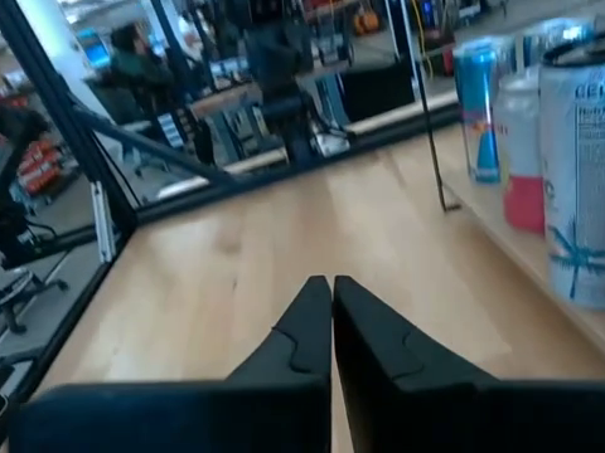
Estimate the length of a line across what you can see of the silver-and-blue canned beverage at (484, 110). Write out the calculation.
Actual span ≈ 13.8 cm
Edges: (484, 37), (484, 181)
Span in pixels = 181 − 37 = 144 px
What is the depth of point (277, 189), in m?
0.724
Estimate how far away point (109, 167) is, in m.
0.743
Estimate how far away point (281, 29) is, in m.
0.479
